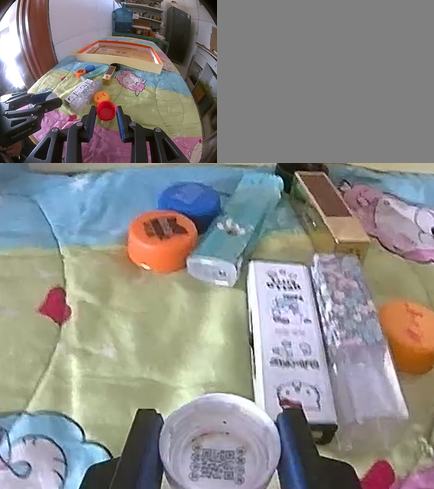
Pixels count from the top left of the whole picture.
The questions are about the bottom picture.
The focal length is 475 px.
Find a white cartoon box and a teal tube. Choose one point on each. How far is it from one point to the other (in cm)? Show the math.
White cartoon box: pixel (290, 334), depth ≈ 16.5 cm
Teal tube: pixel (237, 226), depth ≈ 20.7 cm
Difference across the image ≈ 4.8 cm
Depth difference = 20.7 − 16.5 = 4.2 cm
Distance = √(difference across the image² + depth difference²) = √(4.8² + 4.2²) = 6.4 cm
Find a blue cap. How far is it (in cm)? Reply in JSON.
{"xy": [190, 201], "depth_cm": 21.7}
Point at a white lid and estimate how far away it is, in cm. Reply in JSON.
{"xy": [219, 462], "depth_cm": 11.5}
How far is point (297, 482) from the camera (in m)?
0.09
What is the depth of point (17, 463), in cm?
12.6
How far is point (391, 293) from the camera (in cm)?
20.3
